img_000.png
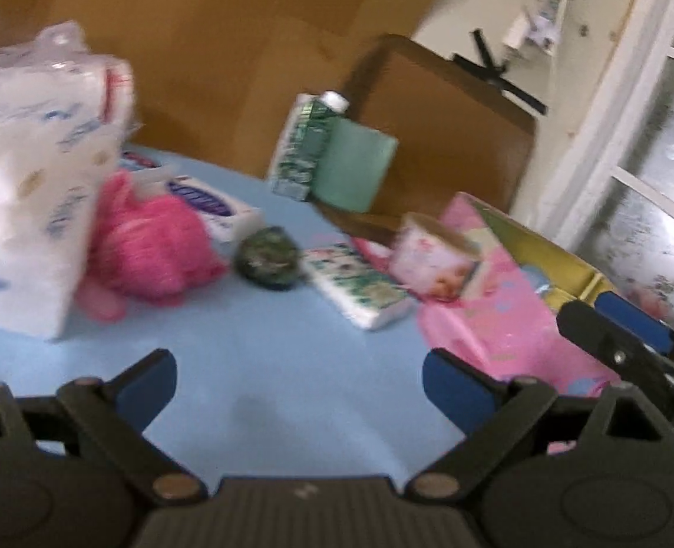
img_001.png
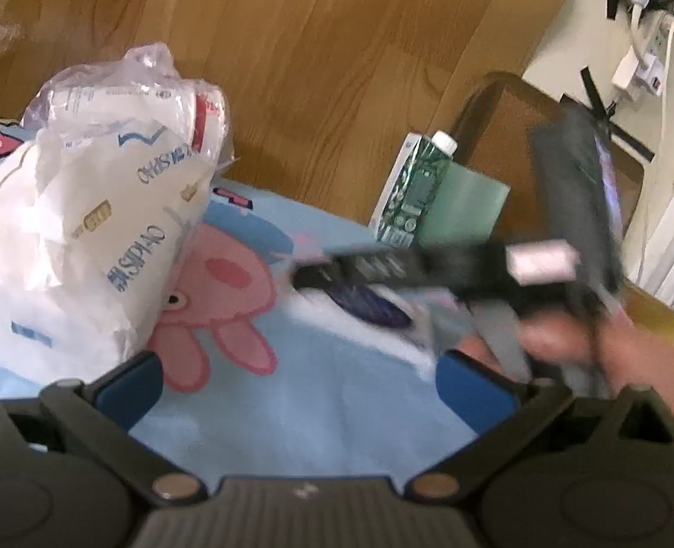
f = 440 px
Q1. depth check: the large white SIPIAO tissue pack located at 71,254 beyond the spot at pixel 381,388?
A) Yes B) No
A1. B

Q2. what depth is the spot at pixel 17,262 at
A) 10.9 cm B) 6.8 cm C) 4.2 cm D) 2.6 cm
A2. A

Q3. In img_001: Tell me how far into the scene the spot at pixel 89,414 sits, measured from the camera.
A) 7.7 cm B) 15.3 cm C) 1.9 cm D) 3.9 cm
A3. A

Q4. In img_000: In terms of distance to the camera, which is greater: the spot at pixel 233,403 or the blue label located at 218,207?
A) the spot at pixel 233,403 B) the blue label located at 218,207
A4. B

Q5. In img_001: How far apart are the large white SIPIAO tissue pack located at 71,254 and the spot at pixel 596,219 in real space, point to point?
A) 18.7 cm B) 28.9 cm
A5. A

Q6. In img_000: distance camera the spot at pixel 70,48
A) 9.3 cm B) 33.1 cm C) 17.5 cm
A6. B

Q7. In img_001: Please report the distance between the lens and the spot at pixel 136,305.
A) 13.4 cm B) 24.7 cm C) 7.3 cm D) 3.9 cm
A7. A

